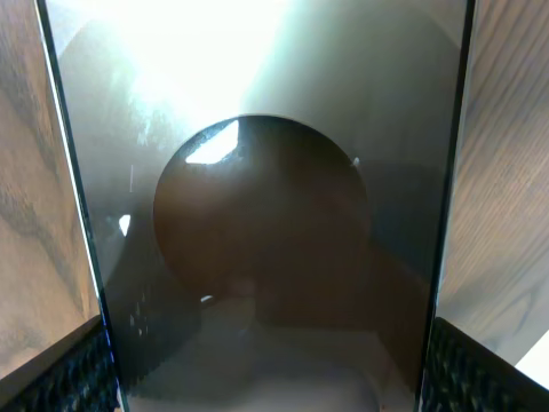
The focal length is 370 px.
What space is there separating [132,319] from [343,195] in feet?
0.18

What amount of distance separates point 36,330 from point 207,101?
0.23m

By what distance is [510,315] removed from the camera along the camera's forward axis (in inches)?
16.45

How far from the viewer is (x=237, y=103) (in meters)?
0.07

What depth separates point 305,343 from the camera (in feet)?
0.28

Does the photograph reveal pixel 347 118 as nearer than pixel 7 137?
Yes

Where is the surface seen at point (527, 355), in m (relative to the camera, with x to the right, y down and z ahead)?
(0.354, 0.209, 0.511)

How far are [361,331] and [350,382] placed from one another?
0.01 metres

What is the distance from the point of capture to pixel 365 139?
0.07m

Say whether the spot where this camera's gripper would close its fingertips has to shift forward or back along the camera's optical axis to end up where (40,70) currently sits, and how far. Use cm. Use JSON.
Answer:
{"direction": "forward", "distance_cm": 5.5}

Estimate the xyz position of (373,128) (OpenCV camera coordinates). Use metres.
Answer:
(0.019, -0.015, 0.073)

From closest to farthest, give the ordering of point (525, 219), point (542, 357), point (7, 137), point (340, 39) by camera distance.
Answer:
point (340, 39), point (7, 137), point (525, 219), point (542, 357)

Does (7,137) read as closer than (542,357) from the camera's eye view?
Yes

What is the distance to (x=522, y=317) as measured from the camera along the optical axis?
43.2 cm

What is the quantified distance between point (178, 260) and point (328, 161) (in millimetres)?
39

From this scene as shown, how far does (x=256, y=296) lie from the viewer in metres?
0.08

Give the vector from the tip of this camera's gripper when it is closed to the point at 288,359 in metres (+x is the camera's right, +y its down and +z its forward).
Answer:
(0.004, 0.003, -0.007)

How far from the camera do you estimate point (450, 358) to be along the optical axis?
7.7cm

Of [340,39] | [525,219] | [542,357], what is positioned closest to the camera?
[340,39]

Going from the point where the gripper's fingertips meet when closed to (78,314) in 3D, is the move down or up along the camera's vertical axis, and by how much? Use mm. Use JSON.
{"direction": "down", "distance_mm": 35}

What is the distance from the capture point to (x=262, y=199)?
0.08 meters

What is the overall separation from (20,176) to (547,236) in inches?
16.06

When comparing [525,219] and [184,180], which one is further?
[525,219]

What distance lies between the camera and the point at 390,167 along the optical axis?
75 mm

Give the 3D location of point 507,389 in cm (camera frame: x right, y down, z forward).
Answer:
(3.8, 3.0, 6.0)

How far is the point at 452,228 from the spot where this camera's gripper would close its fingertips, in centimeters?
24.0
